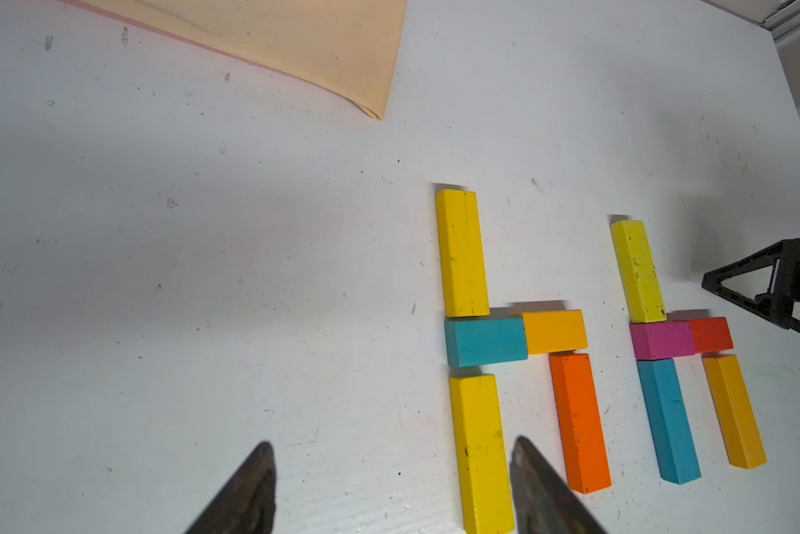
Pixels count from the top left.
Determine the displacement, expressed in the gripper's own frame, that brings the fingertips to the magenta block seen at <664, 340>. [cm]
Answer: 24.4 cm to the right, 12.9 cm down and 19.4 cm forward
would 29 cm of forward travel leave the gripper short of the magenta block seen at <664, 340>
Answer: No
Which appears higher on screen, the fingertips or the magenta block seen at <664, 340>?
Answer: The magenta block seen at <664, 340>
